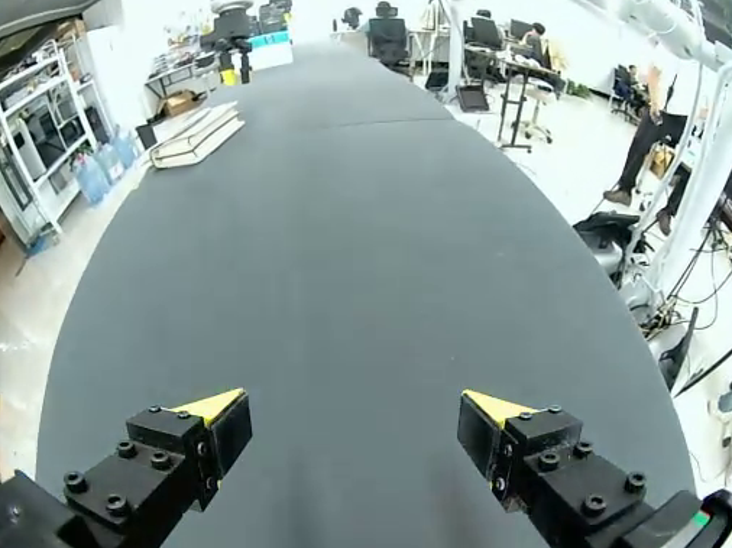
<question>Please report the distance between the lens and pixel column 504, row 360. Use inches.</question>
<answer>9.0 inches</answer>
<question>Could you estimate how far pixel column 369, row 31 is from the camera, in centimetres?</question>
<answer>343.8 centimetres</answer>
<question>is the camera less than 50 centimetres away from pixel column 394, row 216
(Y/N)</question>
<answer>Y</answer>
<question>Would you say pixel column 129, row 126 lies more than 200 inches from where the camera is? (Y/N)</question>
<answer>N</answer>
